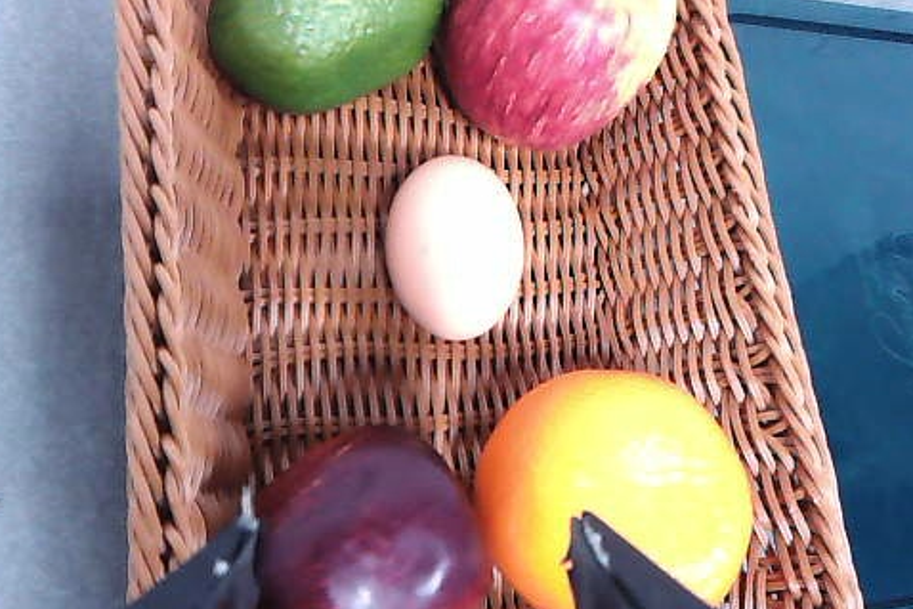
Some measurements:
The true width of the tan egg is 1.7 inches.
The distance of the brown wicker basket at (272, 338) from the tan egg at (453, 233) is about 2.6 inches.
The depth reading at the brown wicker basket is 10.8 inches.
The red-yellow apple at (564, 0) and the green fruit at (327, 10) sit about 2.7 inches from each other.
